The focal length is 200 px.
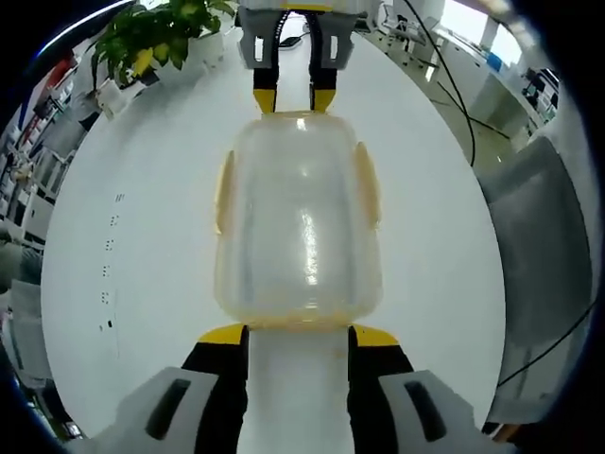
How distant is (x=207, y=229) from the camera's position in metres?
0.210

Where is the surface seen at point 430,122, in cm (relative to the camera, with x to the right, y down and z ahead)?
(22.9, -19.6, 25.5)

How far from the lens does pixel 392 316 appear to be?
17.1cm

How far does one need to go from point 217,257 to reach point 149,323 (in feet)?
0.430

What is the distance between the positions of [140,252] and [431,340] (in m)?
0.371

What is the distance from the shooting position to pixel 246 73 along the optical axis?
1.078 ft

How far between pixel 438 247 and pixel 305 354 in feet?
0.601

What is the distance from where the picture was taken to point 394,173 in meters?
0.221

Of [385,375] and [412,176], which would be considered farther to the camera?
[412,176]

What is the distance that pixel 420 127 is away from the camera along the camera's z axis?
0.250m

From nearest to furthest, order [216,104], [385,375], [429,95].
[385,375], [216,104], [429,95]

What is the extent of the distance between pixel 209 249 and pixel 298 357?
0.474 feet

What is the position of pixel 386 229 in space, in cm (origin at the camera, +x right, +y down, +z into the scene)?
(9.2, -0.5, 20.0)

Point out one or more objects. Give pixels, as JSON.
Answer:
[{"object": "clear food container", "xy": [301, 227]}]

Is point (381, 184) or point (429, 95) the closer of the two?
point (381, 184)

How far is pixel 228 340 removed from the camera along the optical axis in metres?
0.085

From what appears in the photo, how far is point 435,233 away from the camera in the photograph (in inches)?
7.66

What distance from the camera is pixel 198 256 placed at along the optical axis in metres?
0.200
